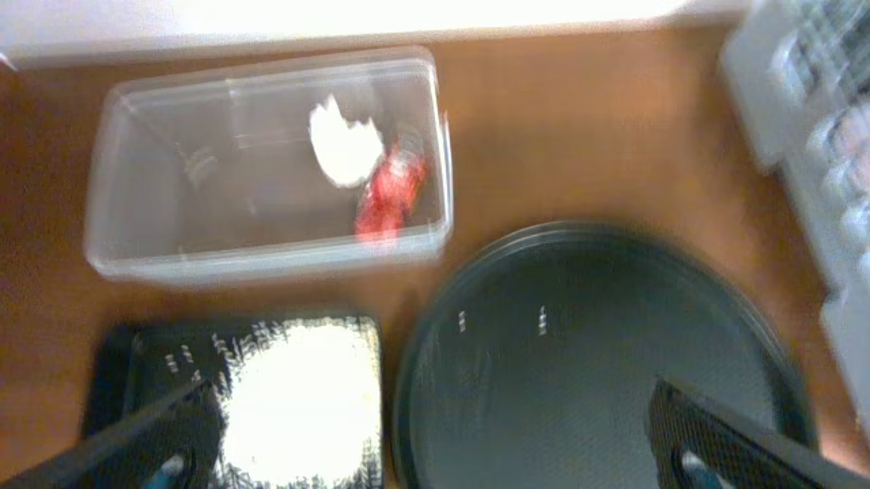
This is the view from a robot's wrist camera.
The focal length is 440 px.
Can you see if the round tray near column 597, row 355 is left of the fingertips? No
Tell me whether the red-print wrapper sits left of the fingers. Yes
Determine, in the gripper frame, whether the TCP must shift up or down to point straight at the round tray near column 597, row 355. To aim directly at the round tray near column 597, row 355, the end effector must shift, in its own frame, down.
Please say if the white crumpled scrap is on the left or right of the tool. In the photo, the white crumpled scrap is found to the left of the gripper.
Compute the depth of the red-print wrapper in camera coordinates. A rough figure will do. The distance between the lens and the red-print wrapper is 19 in.
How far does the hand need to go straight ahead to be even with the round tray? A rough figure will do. The round tray lies ahead of the gripper tips, along the gripper axis, by 10 in.
